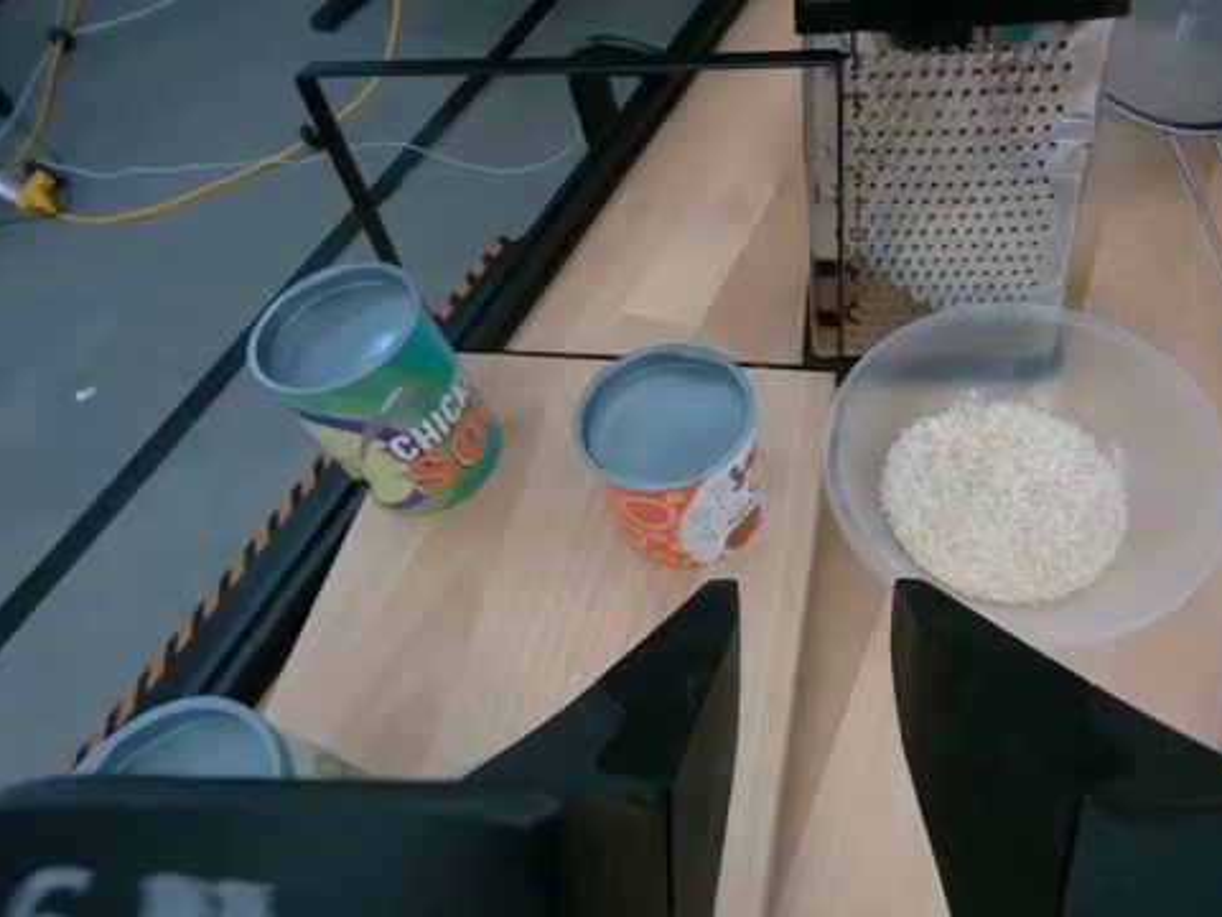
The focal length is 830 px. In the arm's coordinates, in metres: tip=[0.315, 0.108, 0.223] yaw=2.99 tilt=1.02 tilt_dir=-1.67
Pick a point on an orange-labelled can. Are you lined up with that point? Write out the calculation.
Orange-labelled can: at (673, 447)
Spot straight below the gripper: below the picture
Error right in the picture ≈ -0.045 m
Error up in the picture ≈ 0.134 m
Picture right, in the arm's axes = (cos(yaw), sin(yaw)) = (cos(2.99), sin(2.99)) = (-0.989, 0.151)
Picture up, in the arm's axes = (-sin(yaw), cos(yaw)) = (-0.151, -0.989)
Move = error right * picture right + error up * picture up = -0.045 * (-0.989, 0.151) + 0.134 * (-0.151, -0.989) = (0.024, -0.139) m
Target = tip + move = (0.315, 0.108) + (0.024, -0.139) = (0.339, -0.031) m
Distance to move = sqrt(0.024^2 + (-0.139)^2) = 0.141 m
Lined up (within 0.02 m)? 0.141 >= 0.02, so no
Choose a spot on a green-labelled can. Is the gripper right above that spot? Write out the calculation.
Green-labelled can: at (372, 383)
Spot straight below the gripper: below the picture
Error right in the picture ≈ -0.147 m
Error up in the picture ≈ 0.147 m
Picture right, in the arm's axes = (cos(yaw), sin(yaw)) = (cos(2.99), sin(2.99)) = (-0.989, 0.151)
Picture up, in the arm's axes = (-sin(yaw), cos(yaw)) = (-0.151, -0.989)
Move = error right * picture right + error up * picture up = -0.147 * (-0.989, 0.151) + 0.147 * (-0.151, -0.989) = (0.123, -0.168) m
Target = tip + move = (0.315, 0.108) + (0.123, -0.168) = (0.438, -0.060) m
Distance to move = sqrt(0.123^2 + (-0.168)^2) = 0.208 m
Lined up (within 0.02 m)? 0.208 >= 0.02, so no
